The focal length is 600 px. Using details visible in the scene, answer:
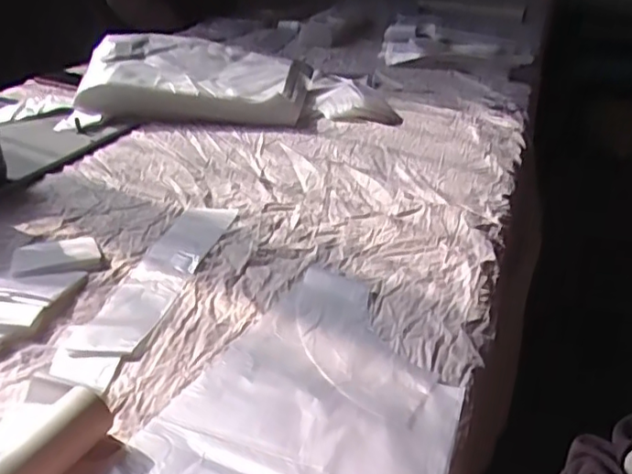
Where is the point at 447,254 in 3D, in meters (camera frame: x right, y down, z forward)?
(0.141, 0.019, 0.643)

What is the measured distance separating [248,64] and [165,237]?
52.0 cm

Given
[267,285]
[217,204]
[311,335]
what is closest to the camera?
[311,335]

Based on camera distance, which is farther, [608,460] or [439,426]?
[439,426]

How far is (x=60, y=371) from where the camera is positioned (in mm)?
487

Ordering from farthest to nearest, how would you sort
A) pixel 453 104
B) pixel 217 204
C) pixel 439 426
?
pixel 453 104, pixel 217 204, pixel 439 426

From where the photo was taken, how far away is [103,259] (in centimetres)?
62.8

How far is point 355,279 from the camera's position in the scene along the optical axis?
1.979 ft

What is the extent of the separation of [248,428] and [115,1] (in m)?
1.650

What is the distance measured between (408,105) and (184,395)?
30.01 inches

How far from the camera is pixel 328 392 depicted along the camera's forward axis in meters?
0.469

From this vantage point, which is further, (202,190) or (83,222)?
(202,190)

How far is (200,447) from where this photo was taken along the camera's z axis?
0.421 m

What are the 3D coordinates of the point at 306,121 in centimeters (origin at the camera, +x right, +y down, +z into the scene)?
(-1.6, -19.4, 100.3)

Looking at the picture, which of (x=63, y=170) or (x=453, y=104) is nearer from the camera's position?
(x=63, y=170)

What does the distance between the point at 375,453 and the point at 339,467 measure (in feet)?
0.093

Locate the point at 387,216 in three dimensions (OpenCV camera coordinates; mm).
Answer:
(86, -25, 719)

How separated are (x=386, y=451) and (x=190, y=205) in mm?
421

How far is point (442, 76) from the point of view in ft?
4.165

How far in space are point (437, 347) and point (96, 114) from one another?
722mm

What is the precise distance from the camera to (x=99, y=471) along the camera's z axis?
0.402 metres

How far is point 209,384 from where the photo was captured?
473 mm

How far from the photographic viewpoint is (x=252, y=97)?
3.259 feet
